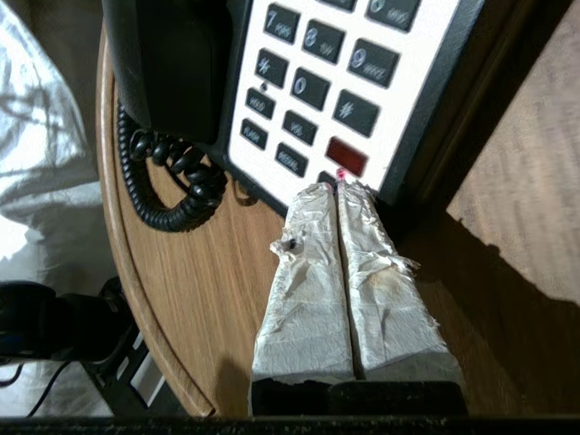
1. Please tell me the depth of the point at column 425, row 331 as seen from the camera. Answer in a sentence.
The distance from the camera to the point at column 425, row 331 is 7.5 centimeters.
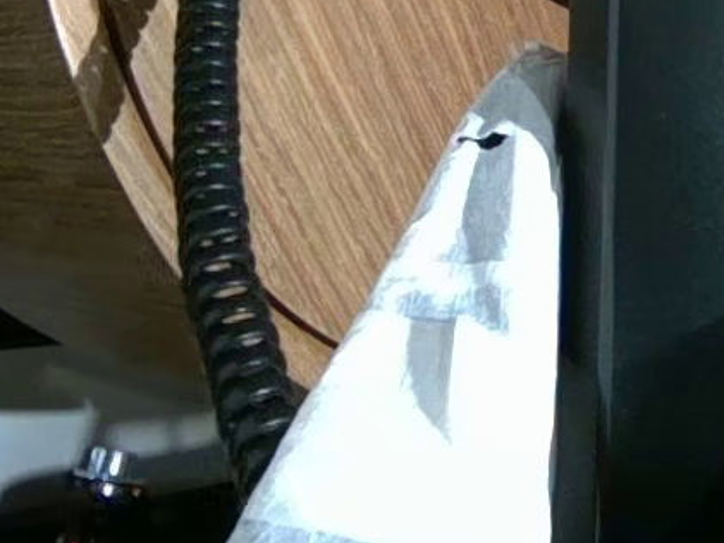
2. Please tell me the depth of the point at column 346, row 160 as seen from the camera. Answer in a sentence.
The distance from the camera to the point at column 346, row 160 is 38.9 centimeters.
